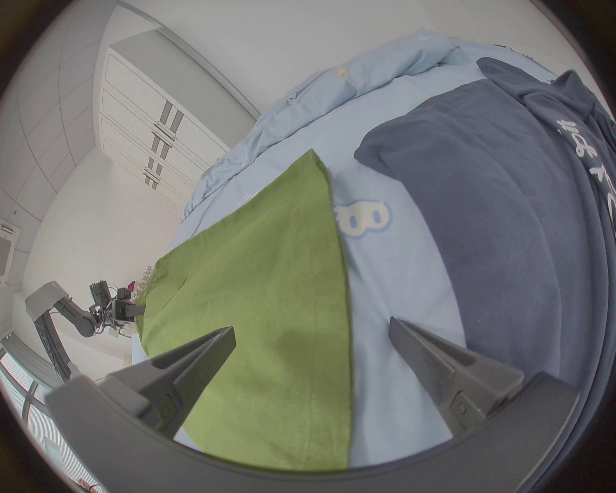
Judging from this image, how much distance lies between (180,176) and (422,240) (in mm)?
2072

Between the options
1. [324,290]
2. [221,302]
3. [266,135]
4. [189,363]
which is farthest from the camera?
[266,135]

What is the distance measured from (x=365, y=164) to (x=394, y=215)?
68 mm

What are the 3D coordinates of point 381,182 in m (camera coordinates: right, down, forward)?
(0.061, -0.053, 0.125)

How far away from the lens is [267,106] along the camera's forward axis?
1161 millimetres

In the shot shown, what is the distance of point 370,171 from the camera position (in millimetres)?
139

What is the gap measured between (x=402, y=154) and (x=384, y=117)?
0.408ft

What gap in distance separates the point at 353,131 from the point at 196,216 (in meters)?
0.753

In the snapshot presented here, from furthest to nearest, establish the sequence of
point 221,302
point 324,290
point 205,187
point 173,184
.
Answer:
point 173,184 → point 205,187 → point 221,302 → point 324,290

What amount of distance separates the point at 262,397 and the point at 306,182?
0.527 ft

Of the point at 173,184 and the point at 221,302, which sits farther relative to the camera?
the point at 173,184

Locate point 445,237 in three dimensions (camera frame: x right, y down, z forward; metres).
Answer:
(0.074, -0.005, 0.073)

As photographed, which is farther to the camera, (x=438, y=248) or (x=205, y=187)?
(x=205, y=187)

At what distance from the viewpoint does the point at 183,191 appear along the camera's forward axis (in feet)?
5.444

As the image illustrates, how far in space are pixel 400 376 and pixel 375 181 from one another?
136mm

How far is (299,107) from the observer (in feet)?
1.126

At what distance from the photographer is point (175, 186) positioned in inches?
62.39

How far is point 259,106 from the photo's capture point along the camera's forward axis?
46.24 inches

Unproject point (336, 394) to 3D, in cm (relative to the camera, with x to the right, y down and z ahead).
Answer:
(1.5, 7.4, 6.6)

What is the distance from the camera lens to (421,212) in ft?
0.292

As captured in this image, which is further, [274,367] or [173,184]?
[173,184]

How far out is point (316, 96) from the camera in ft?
1.026

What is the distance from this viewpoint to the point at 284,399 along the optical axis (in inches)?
2.94
